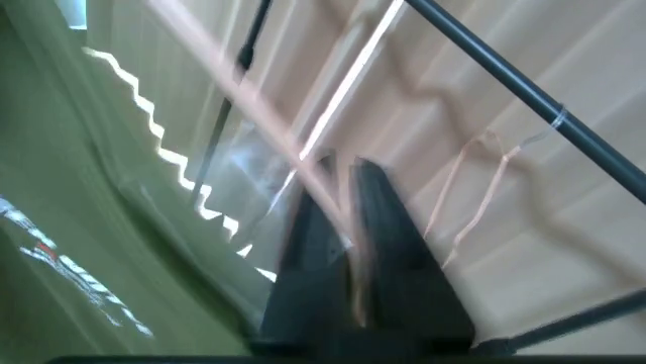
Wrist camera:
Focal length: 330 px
Point 432,61 sits 58.8 cm from the camera.
Relative to the camera, point 307,102 is deeper than point 529,220 by 19.3 cm.
Seen from the camera, point 457,64 lies at a depth of 57.1 cm.
Point 522,164 sits 57.9 cm from the camera.
The camera depth at point 582,249 is 55.7 cm.
From the viewpoint of this photo, point 586,275 is 57.5 cm away.
